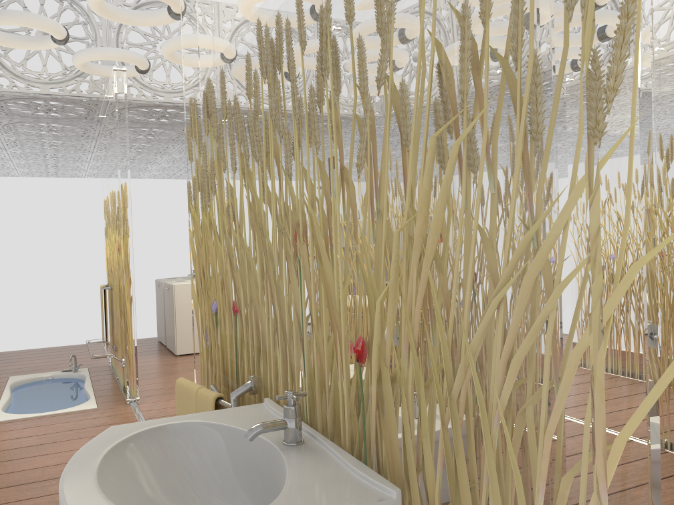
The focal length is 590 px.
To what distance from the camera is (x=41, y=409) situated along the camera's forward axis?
184 inches

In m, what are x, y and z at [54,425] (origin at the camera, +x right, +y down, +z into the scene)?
(-1.94, 1.19, 4.08)

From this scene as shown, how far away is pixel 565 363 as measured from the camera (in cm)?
56

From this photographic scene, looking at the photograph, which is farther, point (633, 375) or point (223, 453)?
point (223, 453)

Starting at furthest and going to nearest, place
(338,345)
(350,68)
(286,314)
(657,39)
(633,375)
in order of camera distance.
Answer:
1. (657,39)
2. (286,314)
3. (338,345)
4. (350,68)
5. (633,375)

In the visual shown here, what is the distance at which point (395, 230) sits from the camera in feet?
2.74

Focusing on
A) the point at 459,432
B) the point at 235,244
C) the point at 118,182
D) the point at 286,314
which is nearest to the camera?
the point at 459,432

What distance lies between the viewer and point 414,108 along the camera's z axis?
0.78 metres

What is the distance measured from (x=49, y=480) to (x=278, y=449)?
2.60 metres

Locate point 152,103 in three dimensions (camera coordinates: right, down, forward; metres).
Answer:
(-2.03, -1.64, 6.53)

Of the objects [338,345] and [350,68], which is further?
[338,345]

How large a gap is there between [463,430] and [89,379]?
5465mm

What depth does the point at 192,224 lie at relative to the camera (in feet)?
6.86

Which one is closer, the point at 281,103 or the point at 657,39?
the point at 281,103

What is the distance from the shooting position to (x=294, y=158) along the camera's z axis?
3.86 ft

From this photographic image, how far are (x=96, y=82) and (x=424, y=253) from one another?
6383 millimetres

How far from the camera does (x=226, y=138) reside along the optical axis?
1.64m

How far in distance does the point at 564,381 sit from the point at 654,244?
16 cm

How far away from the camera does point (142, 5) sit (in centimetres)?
648

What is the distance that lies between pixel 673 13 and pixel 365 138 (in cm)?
296

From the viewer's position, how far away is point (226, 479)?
46.9 inches

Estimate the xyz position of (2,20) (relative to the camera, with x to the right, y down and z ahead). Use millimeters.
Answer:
(-2609, -1811, 4628)

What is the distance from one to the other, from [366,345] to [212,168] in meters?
1.04
